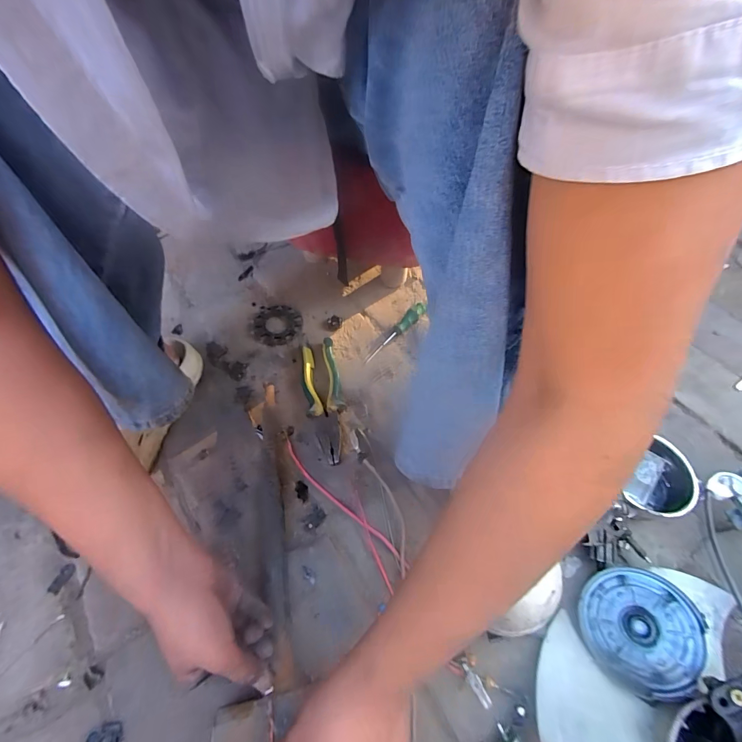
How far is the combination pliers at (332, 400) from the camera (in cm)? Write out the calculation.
Opposite edges: (311, 346), (335, 465)
Real size across the view ≈ 16.9 cm
Apparent size = sqrt((335 - 311)^2 + (465 - 346)^2) = 121 px
Focal length ≈ 370 px
Distance from the camera = focal length * real size / apparent size = 370 * 16.9 / 121 = 51.7 cm
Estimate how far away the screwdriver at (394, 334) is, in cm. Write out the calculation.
Opposite edges: (422, 302), (367, 362)
Real size across the view ≈ 13.0 cm
Apparent size = sqrt((422 - 367)^2 + (362 - 302)^2) = 81 px
Distance from the camera = focal length * real size / apparent size = 370 * 13.0 / 81 = 59.4 cm
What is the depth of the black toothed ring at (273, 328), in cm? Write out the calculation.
Opposite edges: (249, 325), (303, 325)
Real size across the view ≈ 8.6 cm
Apparent size = 303 - 249 = 54 px
Distance from the camera = focal length * real size / apparent size = 370 * 8.6 / 54 = 58.9 cm
